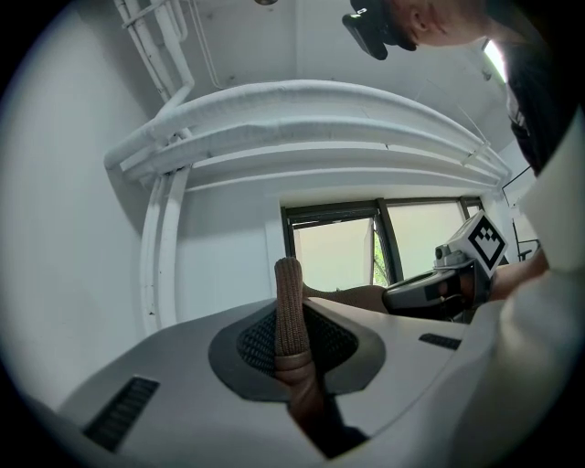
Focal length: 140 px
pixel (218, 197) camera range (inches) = 36.0
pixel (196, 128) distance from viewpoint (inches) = 37.0
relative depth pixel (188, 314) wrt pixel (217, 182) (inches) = -9.3
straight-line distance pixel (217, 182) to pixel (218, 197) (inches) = 5.5
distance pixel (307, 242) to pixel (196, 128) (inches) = 59.9
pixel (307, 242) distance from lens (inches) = 50.6
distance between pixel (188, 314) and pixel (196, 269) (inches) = 12.6
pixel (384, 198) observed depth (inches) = 47.0
